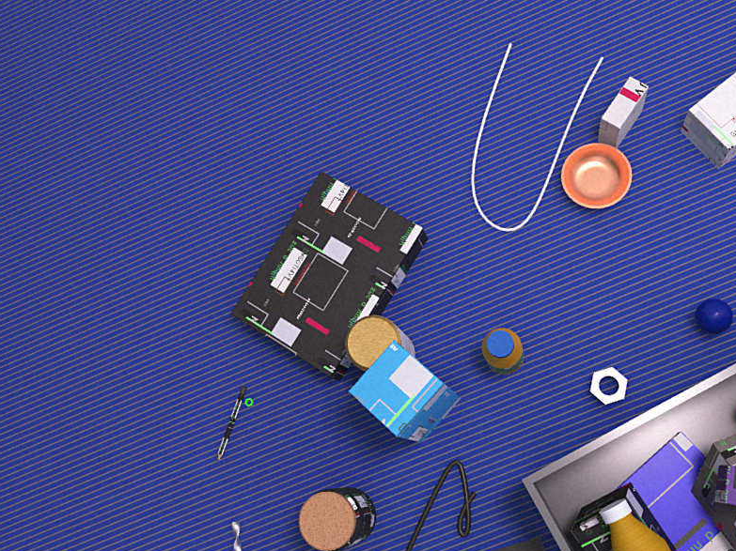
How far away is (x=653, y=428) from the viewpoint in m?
1.053

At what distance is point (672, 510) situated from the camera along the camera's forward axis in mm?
1003

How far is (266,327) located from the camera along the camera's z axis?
3.665ft

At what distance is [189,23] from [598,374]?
0.764m

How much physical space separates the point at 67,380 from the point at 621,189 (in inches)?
30.73

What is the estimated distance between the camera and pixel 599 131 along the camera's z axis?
111.0 centimetres

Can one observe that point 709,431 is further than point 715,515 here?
Yes

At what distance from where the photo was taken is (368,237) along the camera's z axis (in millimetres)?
1116

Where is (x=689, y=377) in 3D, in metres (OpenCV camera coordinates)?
(0.385, 0.123, 1.060)

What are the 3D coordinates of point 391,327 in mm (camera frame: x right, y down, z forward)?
(27, 59, 1019)

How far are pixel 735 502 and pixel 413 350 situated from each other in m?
0.406

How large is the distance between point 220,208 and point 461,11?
1.411 ft

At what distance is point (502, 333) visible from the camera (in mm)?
1000

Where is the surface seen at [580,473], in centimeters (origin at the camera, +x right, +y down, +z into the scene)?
(25.4, 23.7, 105.8)

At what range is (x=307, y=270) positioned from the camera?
1.122 meters

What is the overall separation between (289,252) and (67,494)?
44.1 centimetres

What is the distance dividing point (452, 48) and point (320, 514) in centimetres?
64.2

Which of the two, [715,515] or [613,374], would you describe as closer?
[715,515]

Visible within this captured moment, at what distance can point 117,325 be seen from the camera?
121.8cm

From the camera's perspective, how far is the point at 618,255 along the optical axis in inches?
43.58
